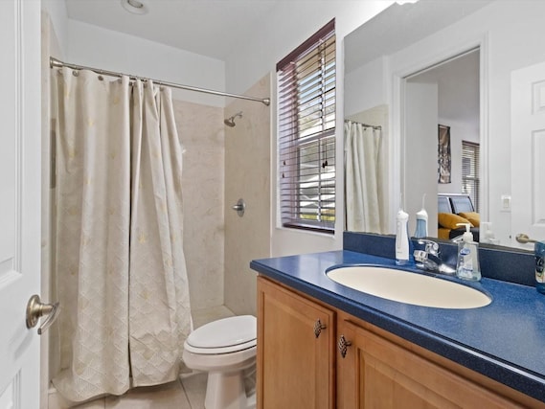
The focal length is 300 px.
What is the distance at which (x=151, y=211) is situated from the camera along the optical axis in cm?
186

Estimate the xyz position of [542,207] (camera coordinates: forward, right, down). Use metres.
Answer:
(0.83, 0.78, 0.01)

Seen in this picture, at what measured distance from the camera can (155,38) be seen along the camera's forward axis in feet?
8.64

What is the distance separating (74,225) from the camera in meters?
1.77

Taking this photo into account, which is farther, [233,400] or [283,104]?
[283,104]

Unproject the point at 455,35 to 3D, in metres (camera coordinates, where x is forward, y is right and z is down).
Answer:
(1.04, 0.65, -0.60)

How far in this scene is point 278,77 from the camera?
2.05 m

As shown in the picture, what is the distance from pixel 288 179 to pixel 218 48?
1.59 meters

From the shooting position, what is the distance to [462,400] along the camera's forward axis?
51cm

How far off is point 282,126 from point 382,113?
854mm

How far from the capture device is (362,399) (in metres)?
0.71

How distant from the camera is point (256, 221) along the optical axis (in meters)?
2.36

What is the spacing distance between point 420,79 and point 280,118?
40.7 inches

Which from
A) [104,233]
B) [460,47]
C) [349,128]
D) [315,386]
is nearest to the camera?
[315,386]

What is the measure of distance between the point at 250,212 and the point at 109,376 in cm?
139

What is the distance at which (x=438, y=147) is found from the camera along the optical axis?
1.13 metres

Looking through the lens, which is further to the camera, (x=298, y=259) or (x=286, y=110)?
(x=286, y=110)

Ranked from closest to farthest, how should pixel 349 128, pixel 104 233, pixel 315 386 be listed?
pixel 315 386, pixel 349 128, pixel 104 233

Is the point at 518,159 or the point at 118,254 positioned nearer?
the point at 518,159

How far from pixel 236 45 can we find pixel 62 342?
2.57 m

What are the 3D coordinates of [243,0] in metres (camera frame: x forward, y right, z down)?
(2.05, -0.19, -1.40)

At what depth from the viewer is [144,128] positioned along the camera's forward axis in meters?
1.90

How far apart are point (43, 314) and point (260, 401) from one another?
83 cm
